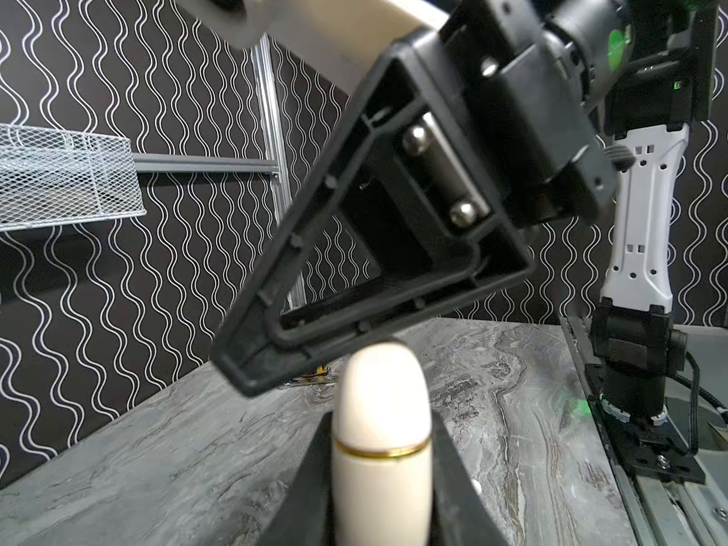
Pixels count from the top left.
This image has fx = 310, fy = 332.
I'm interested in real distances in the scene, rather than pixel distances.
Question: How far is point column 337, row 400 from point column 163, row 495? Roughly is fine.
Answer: 452 millimeters

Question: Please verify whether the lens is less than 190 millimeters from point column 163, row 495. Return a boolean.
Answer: false

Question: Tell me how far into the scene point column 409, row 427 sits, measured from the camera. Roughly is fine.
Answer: 66 millimeters

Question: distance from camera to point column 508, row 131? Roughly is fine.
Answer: 82 millimeters

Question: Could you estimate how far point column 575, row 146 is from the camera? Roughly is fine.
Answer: 78 millimeters

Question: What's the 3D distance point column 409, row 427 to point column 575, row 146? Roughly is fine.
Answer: 80 millimeters

